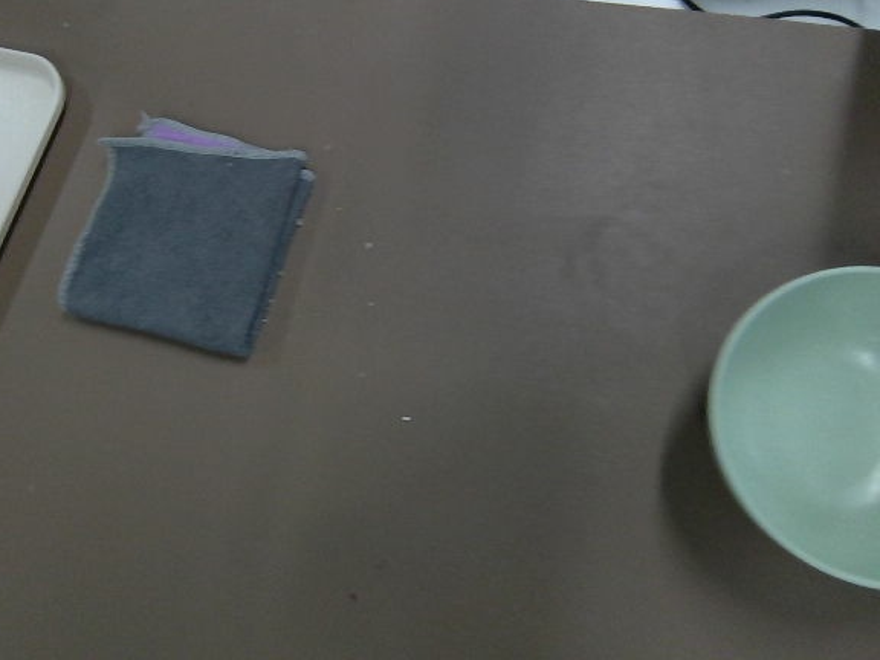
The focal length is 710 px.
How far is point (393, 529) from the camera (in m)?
0.365
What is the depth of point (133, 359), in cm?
41.4
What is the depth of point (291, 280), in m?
0.412
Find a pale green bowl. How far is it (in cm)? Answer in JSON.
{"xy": [793, 408], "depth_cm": 34.0}
